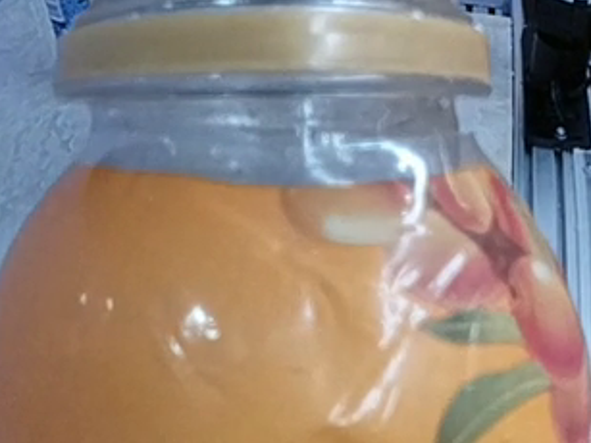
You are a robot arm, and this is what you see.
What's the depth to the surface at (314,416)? Its depth is about 5.3cm.
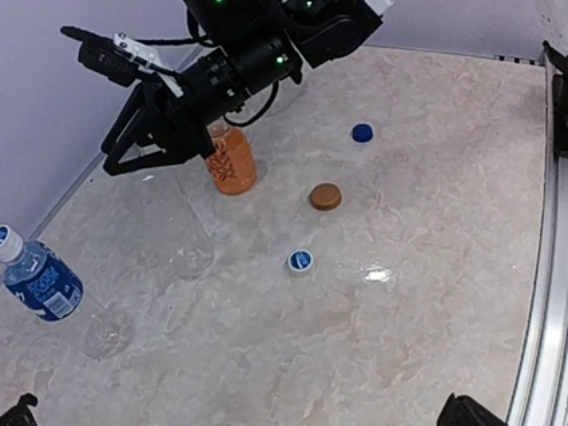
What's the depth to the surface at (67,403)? Its depth is about 48.9cm.
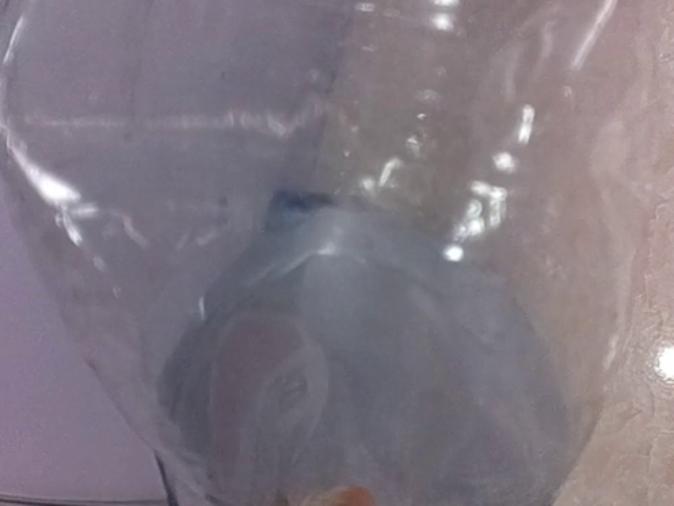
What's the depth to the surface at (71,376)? Its depth is about 54.3cm.
